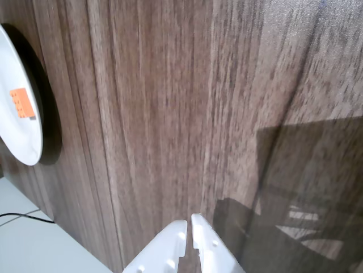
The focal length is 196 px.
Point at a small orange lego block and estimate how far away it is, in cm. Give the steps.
Position in the image: (22, 103)
Endpoints: (17, 89), (27, 117)
Span in the image = √((27 − 17)² + (117 − 89)²) = 30 px
Actual span ≈ 3.5 cm
Depth = focal length × actual span ÷ span in the image = 196 × 3.5 ÷ 30 = 22.9 cm
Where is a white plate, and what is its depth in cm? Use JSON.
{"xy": [29, 145], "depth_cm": 28.8}
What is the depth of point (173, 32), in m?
0.117
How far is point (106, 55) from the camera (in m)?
0.156
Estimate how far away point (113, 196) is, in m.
0.220
